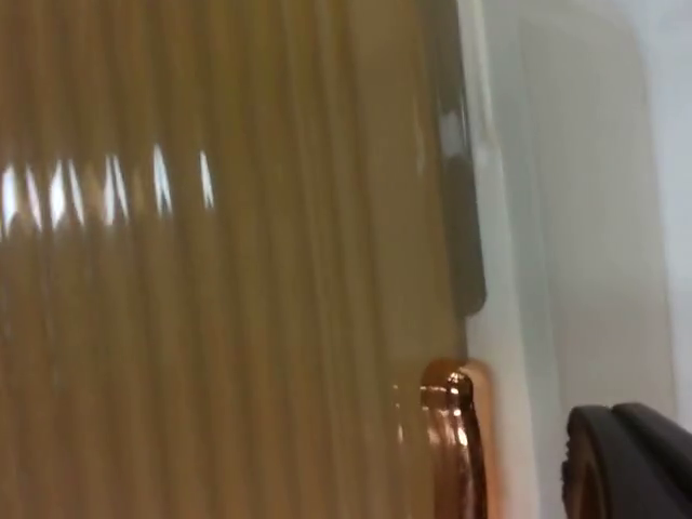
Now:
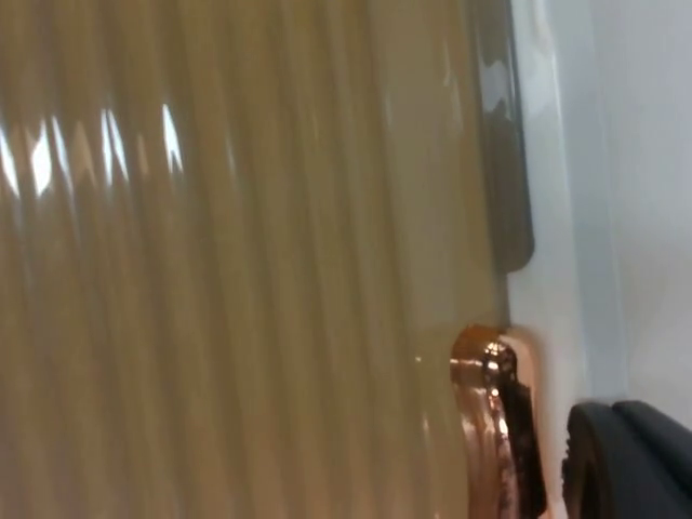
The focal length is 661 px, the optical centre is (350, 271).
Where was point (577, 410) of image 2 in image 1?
on the gripper
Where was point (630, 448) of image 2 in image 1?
on the gripper
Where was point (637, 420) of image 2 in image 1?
on the gripper
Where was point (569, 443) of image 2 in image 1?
on the gripper
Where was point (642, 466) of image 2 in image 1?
on the gripper
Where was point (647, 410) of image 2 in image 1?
on the gripper
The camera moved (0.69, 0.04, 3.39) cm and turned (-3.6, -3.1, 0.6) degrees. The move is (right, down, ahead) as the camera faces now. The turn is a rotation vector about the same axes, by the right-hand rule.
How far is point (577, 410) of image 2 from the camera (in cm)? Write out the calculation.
Match in image 1: it moves with the camera, so can't triangulate
Depth by eye ≈ 11.6 cm
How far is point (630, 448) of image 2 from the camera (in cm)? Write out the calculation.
Match in image 1: it moves with the camera, so can't triangulate
Depth by eye ≈ 9.9 cm
